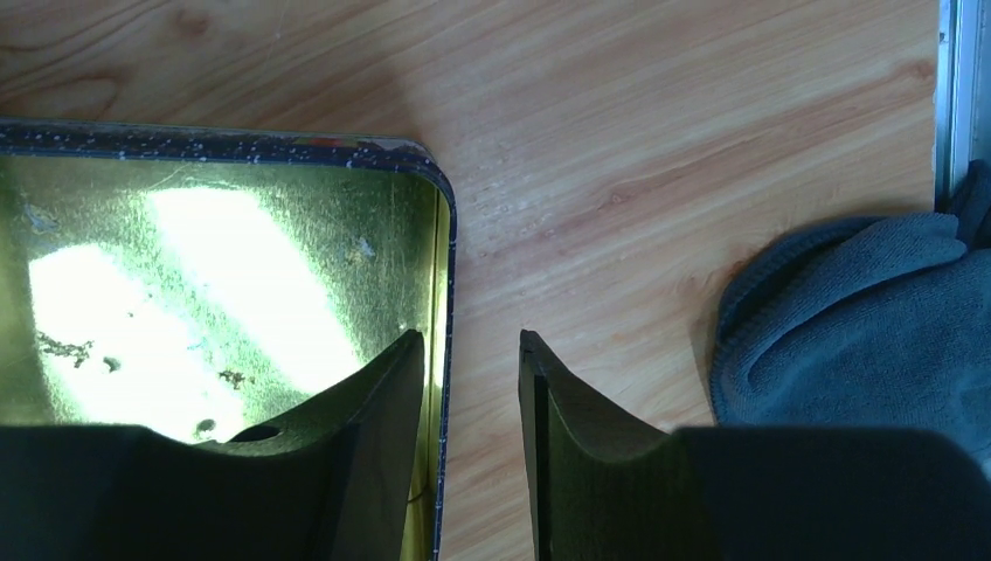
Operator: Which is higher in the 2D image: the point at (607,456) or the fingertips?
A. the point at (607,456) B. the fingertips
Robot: B
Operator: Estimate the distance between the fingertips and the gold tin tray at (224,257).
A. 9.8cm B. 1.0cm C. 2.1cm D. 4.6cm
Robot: A
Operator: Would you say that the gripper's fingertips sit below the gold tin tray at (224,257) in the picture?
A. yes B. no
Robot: A
